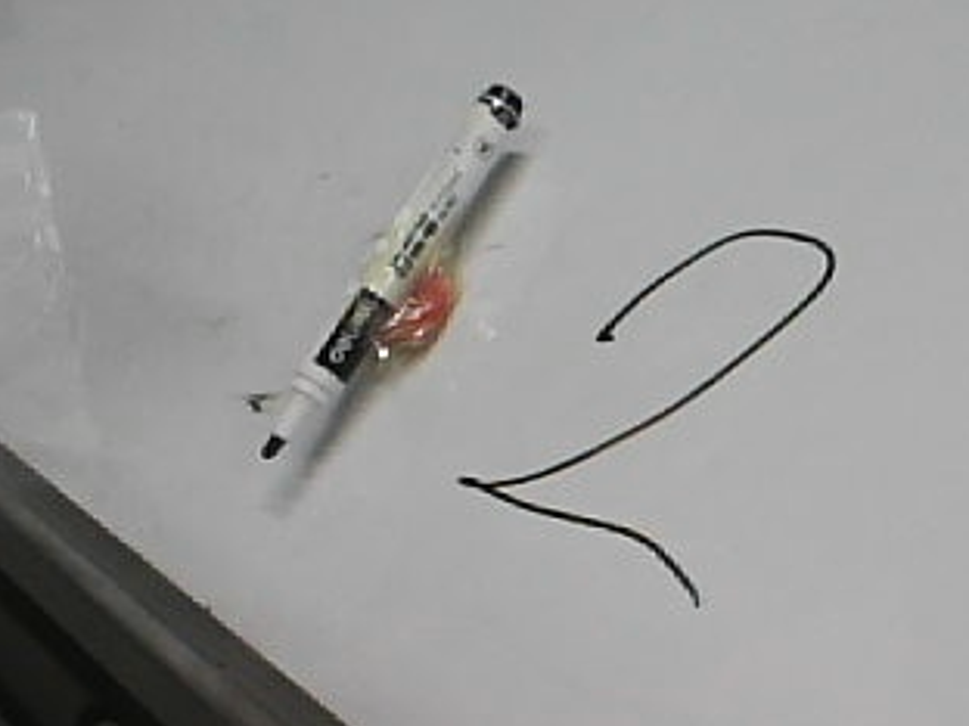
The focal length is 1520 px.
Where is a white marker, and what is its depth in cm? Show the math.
Location: (454, 178)
Endpoints: (267, 458), (510, 91)
Span in pixels = √((510 − 267)² + (458 − 91)²) = 440 px
True span ≈ 13.8 cm
Distance = focal length × true span / span in pixels = 1520 × 13.8 / 440 = 47.7 cm
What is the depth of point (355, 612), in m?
0.433
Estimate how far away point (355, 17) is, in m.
0.593
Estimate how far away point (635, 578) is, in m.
0.387
